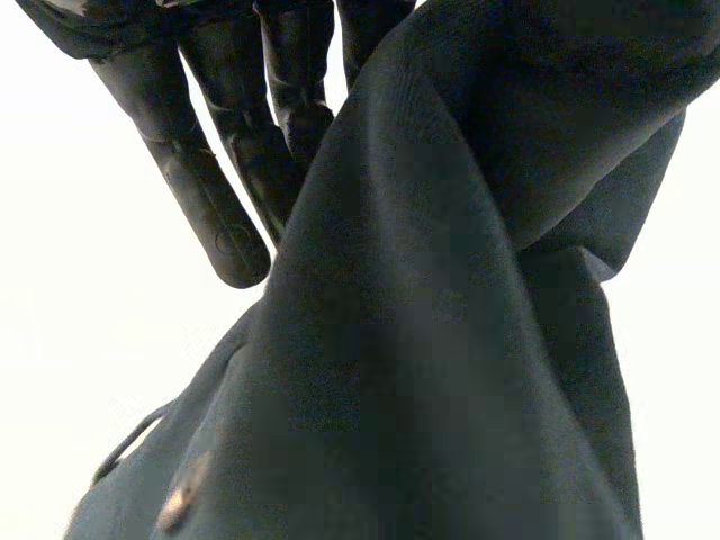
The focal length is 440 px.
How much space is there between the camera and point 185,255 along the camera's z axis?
0.596 metres

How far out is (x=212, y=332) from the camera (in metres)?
0.589

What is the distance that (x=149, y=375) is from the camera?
1.835 ft

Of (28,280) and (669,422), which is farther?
(28,280)

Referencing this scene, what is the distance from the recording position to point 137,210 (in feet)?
1.937

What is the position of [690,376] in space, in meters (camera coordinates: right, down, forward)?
(0.348, 0.109, 0.463)

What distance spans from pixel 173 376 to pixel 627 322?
651 millimetres

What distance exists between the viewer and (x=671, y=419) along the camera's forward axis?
43.2cm

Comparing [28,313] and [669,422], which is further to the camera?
[28,313]

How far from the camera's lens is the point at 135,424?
21.54 inches

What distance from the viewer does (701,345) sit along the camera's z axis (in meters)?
0.495

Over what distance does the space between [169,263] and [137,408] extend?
0.189 m

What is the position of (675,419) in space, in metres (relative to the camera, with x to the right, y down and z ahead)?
(0.308, 0.142, 0.428)

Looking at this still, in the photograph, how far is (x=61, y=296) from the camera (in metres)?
0.549

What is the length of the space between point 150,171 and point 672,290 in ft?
2.519

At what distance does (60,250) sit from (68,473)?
0.891 feet

